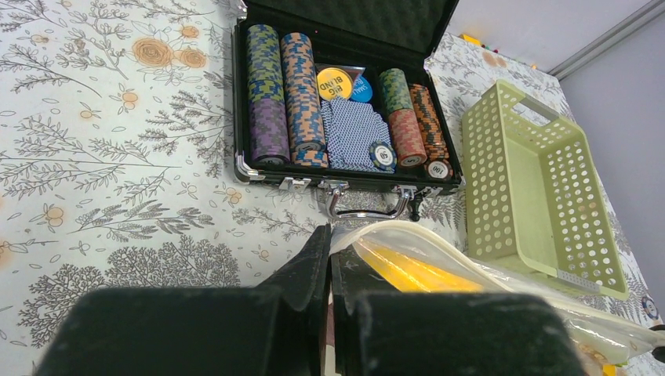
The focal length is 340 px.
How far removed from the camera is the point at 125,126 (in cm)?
32.1

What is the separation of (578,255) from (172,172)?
573 millimetres

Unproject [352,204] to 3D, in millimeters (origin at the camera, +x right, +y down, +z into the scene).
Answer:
(22, 16, 403)

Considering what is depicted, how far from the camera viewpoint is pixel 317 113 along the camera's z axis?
0.373 metres

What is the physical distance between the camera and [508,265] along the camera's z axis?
40.9 centimetres

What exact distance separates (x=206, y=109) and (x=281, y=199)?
0.420 feet

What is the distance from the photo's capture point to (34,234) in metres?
0.259

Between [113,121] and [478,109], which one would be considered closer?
[113,121]

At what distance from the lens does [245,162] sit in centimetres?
32.5

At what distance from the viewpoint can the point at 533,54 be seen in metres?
0.786

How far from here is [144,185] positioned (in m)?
0.308

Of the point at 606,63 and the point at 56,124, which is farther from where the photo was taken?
the point at 606,63

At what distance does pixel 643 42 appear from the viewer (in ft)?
2.300

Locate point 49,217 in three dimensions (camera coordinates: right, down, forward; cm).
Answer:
(-22.8, 2.1, 26.7)

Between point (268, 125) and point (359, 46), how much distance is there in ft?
0.716

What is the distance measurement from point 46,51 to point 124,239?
200 mm

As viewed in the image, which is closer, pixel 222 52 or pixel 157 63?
pixel 157 63

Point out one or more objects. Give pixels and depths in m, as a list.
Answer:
- yellow disc (333, 82): 0.437 m
